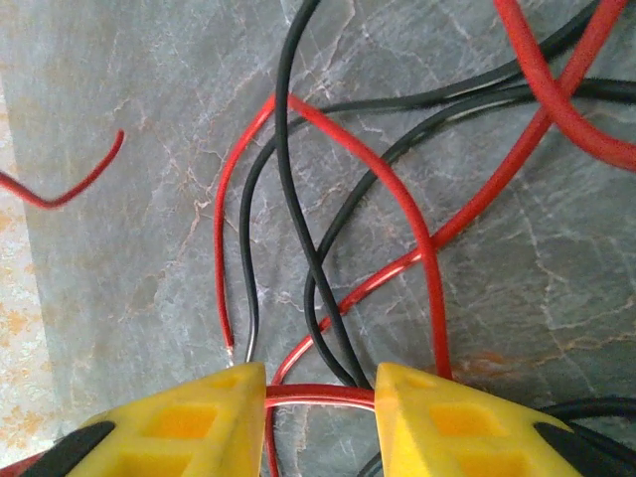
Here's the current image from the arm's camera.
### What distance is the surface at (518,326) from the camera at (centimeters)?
8.1

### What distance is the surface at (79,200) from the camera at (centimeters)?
30.1

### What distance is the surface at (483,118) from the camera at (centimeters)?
8.1

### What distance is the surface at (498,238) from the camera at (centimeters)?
8.2

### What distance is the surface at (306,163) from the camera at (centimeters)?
12.0

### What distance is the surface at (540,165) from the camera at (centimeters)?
7.5

